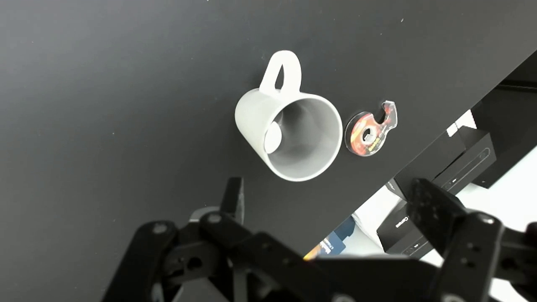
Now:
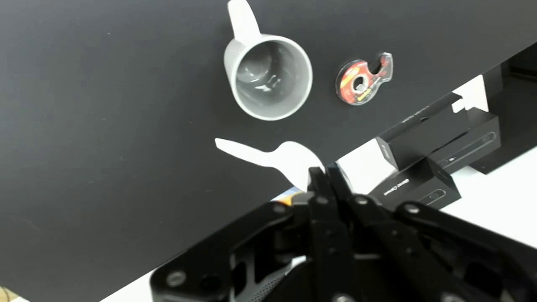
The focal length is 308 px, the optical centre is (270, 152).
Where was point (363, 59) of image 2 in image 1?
[368, 111]
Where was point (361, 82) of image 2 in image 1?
[368, 133]
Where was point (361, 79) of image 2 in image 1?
[368, 130]
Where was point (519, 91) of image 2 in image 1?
[498, 102]
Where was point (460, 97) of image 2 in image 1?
[454, 123]
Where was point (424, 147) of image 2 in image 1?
[427, 174]
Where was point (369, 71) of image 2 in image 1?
[376, 121]
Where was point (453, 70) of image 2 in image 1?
[451, 105]
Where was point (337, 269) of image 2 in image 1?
on the gripper
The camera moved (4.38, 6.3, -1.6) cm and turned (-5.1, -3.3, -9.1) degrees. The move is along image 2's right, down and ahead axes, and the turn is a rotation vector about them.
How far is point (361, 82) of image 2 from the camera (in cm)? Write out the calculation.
Match in image 1: (368, 133)
Lens distortion: small
Corrected for the turn = (368, 133) rotated by (5.1, 3.3, 9.1) degrees = (393, 122)
Parallax in y = 122 - 82 = 40 px
Pixels from centre = 122 - 152 = -30 px
Depth = (focal length * move down - pixels from centre * move ahead) / parallax = (308 * 6.3 - (-30) * (-1.6)) / 40 = (1940.4 - 48) / 40 = 1892.4 / 40 = 47.3 cm
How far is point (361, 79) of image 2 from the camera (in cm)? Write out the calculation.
Match in image 1: (368, 130)
Lens distortion: small
Corrected for the turn = (368, 130) rotated by (5.1, 3.3, 9.1) degrees = (393, 119)
Parallax in y = 119 - 79 = 40 px
Pixels from centre = 119 - 152 = -33 px
Depth = (focal length * move down - pixels from centre * move ahead) / parallax = (308 * 6.3 - (-33) * (-1.6)) / 40 = (1940.4 - 52.8) / 40 = 1887.6 / 40 = 47.2 cm
